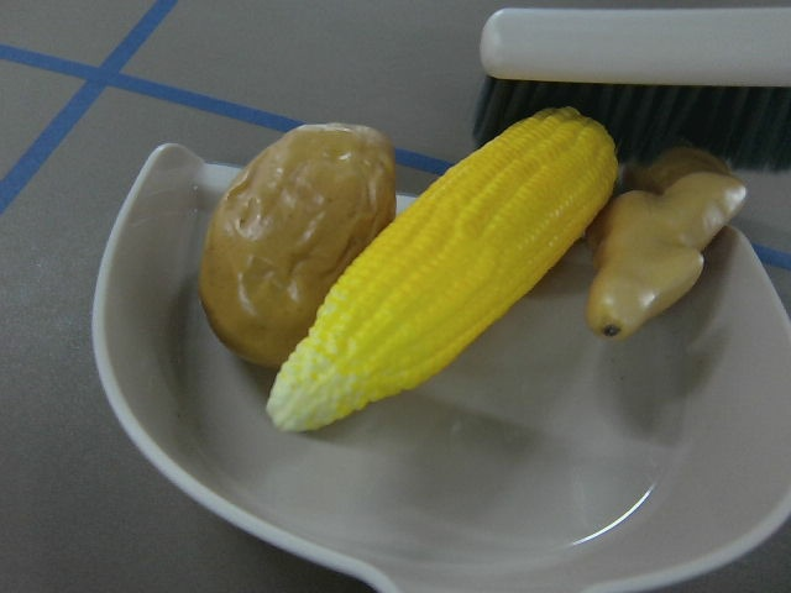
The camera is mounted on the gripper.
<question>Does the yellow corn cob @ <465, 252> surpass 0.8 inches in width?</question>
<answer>yes</answer>
